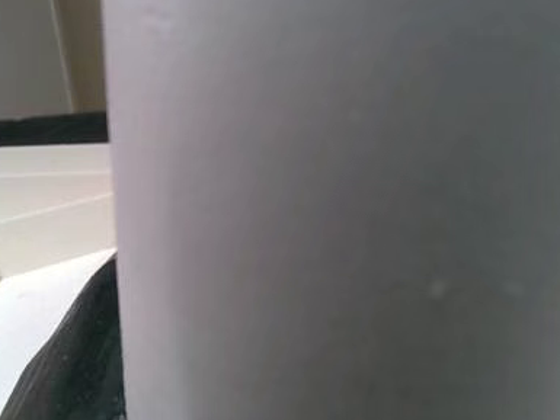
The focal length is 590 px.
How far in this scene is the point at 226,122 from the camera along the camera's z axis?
0.045 metres

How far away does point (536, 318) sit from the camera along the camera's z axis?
5.3 centimetres

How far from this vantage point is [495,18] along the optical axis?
4.2 centimetres

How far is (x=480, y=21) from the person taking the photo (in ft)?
0.137

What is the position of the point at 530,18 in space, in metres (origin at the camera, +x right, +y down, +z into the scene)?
(0.018, -0.014, 0.042)

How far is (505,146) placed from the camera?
45 mm

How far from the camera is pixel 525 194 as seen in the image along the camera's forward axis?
47 millimetres

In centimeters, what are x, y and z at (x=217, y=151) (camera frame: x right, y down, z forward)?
(-0.5, -0.5, 4.6)

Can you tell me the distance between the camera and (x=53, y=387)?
2.44 inches

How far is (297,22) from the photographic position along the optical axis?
0.137ft

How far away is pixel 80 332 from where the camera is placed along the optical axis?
68 mm

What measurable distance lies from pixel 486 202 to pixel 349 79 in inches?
0.58

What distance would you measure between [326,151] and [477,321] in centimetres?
2.0

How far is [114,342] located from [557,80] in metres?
0.053

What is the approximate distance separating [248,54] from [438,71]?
14 millimetres

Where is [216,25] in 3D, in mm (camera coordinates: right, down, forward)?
(-5, -14, 43)

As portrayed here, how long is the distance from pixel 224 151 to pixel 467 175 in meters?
0.019
